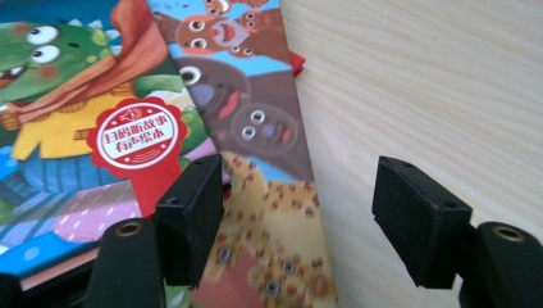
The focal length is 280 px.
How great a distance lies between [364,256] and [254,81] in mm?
98

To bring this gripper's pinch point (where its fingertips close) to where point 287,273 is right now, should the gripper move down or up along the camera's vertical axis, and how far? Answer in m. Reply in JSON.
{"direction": "down", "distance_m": 0.033}

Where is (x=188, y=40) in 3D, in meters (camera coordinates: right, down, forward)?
(-0.043, -0.060, 0.146)

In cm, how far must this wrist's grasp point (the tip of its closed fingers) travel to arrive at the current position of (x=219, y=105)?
4.7

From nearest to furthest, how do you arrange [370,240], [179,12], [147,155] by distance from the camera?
[147,155]
[370,240]
[179,12]

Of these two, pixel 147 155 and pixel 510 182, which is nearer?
pixel 147 155

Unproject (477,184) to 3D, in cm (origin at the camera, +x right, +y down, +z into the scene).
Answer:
(11.3, 1.6, 15.1)

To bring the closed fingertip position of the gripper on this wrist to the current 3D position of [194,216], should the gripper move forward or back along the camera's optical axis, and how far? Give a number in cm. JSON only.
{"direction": "back", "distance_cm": 4.6}

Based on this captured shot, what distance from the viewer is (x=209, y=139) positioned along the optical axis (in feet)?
0.385

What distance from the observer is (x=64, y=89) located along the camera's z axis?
0.106 m

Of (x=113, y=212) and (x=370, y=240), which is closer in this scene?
(x=113, y=212)

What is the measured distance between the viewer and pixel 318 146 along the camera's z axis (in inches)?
6.19

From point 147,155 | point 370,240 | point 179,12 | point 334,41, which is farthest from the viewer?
point 334,41

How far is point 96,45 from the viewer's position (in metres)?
0.127

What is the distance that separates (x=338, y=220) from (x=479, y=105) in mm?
126

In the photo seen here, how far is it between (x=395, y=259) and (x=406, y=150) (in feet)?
0.205

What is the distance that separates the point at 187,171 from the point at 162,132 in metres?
0.044

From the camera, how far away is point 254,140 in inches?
4.75

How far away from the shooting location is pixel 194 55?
0.141 meters

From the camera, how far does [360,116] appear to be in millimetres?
169

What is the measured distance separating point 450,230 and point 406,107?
0.411ft

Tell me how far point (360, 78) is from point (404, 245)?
0.130 m

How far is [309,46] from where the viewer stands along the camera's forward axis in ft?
0.639

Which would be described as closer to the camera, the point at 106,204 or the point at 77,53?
the point at 106,204

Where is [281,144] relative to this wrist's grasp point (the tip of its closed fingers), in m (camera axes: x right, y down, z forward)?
(-0.004, -0.013, 0.008)

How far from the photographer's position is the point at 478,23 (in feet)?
0.710

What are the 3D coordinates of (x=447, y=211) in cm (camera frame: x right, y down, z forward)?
(4.2, 1.3, 6.5)
